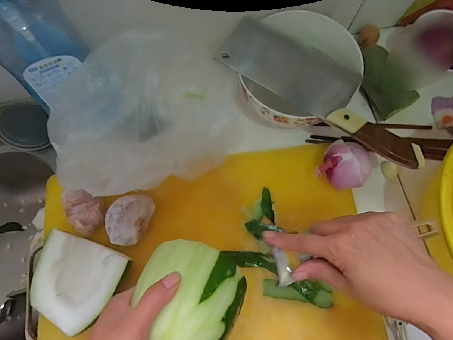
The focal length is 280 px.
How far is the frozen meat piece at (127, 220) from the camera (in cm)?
38.1
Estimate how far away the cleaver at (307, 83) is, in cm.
38.6
